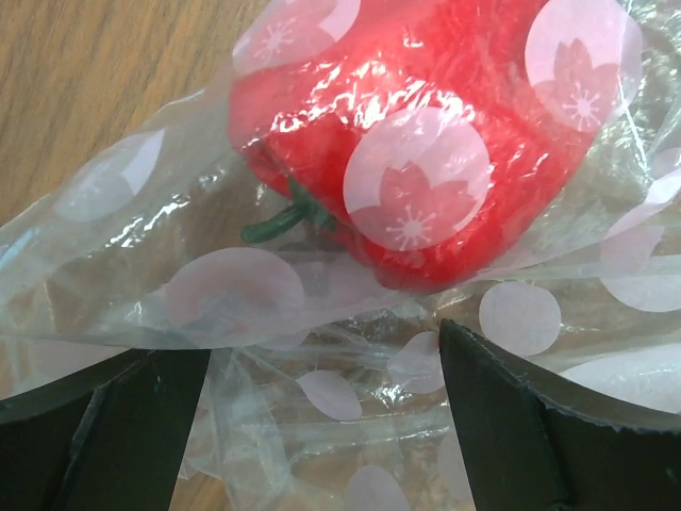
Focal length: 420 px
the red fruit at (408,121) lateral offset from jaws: right by 2 centimeters
